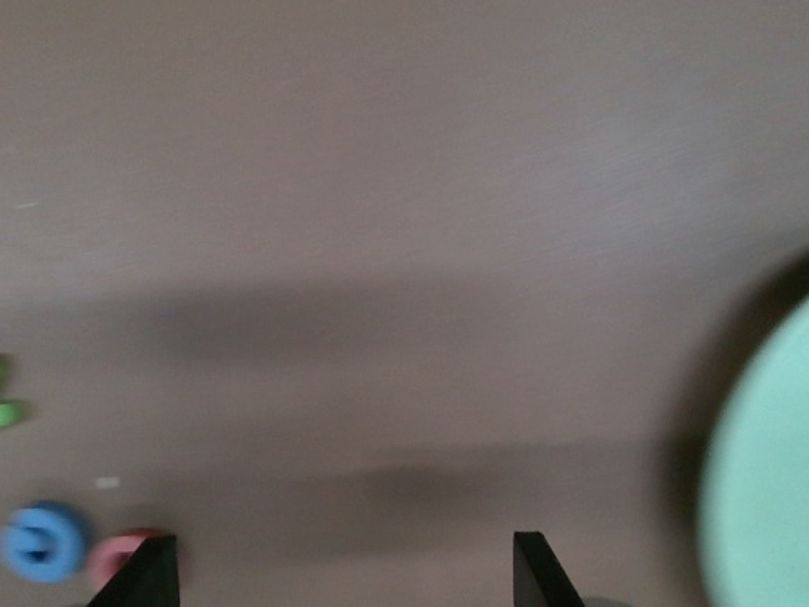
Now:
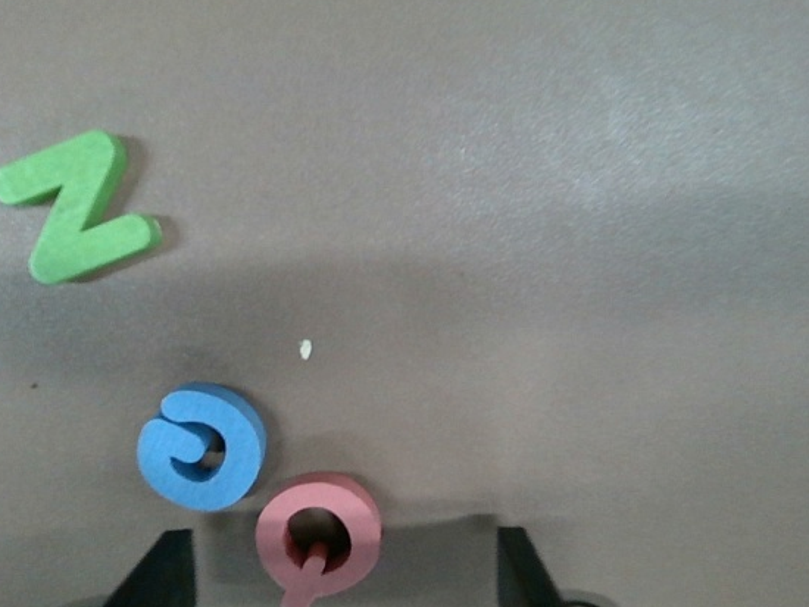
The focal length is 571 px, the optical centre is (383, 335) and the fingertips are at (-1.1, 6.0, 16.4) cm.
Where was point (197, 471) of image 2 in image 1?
[36, 556]
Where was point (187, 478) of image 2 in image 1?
[29, 562]
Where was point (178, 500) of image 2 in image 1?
[24, 576]
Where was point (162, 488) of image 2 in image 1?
[13, 569]
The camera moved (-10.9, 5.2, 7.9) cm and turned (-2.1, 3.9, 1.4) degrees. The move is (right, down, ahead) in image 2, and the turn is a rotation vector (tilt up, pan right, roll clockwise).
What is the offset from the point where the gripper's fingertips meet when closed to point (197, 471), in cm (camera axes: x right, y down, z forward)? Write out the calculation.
Same point in image 1: (36, 556)
Lens distortion: small
Without the rotation = (36, 556) rotated by (2.1, -3.9, -1.4) degrees = (-9, 551)
Disparity in x = -9 - 197 = -206 px
Pixels from centre = -9 - 383 = -392 px
Depth = (focal length * move right - pixels from centre * move ahead) / disparity = (571 * (-10.9) - (-392) * 7.9) / (-206) = (-6223.9 - (-3096.8)) / (-206) = -3127.1 / (-206) = 15.2 cm
Right of the camera = (x - centre x) * depth / focal length = (197 - 383) * 15.2 / 571 = -5.0 cm
Down from the camera = (y - centre y) * depth / focal length = (471 - 335) * 15.2 / 571 = 3.6 cm
Offset = (right, down, depth) - fingertips = (-5.0, 3.6, 15.2) - (-1.1, 6.0, 16.4) = (-3.9, -2.4, -1.2) cm
If I closed now, would that point be between the fingertips? no
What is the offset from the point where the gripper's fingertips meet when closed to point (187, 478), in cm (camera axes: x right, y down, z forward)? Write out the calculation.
Same point in image 1: (29, 562)
Lens distortion: small
Without the rotation = (29, 562) rotated by (2.1, -3.9, -1.4) degrees = (-16, 557)
Disparity in x = -16 - 187 = -203 px
Pixels from centre = -16 - 383 = -399 px
Depth = (focal length * move right - pixels from centre * move ahead) / disparity = (571 * (-10.9) - (-399) * 7.9) / (-203) = (-6223.9 - (-3152.1)) / (-203) = -3071.8 / (-203) = 15.1 cm
Right of the camera = (x - centre x) * depth / focal length = (187 - 383) * 15.1 / 571 = -5.2 cm
Down from the camera = (y - centre y) * depth / focal length = (478 - 335) * 15.1 / 571 = 3.8 cm
Offset = (right, down, depth) - fingertips = (-5.2, 3.8, 15.1) - (-1.1, 6.0, 16.4) = (-4.1, -2.2, -1.3) cm
If I closed now, would that point be between the fingertips? no
